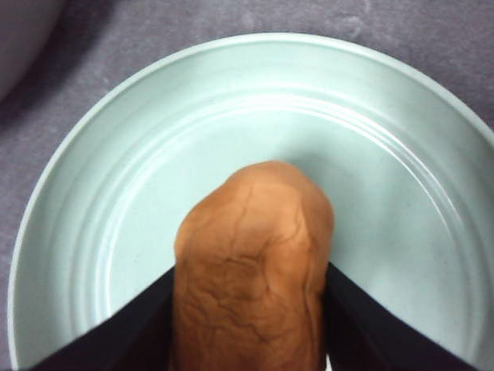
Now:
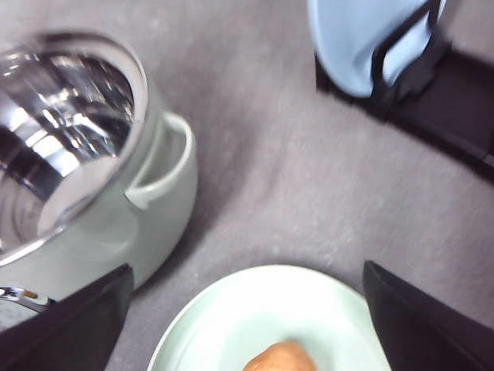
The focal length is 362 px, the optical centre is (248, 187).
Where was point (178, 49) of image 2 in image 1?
out of view
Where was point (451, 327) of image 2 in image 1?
on the gripper
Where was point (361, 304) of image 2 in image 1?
[428, 96]
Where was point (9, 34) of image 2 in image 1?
out of view
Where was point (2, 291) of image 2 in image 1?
out of view
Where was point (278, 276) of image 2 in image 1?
[252, 59]
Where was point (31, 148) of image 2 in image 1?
out of view
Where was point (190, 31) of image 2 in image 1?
out of view
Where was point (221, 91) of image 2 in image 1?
out of view
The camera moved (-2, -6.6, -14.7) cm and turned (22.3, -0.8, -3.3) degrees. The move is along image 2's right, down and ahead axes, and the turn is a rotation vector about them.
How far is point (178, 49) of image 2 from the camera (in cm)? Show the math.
Match in image 1: out of view, so can't triangulate
Depth ≈ 52.2 cm
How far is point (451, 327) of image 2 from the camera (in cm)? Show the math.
Match in image 1: it moves with the camera, so can't triangulate
Depth ≈ 8.3 cm
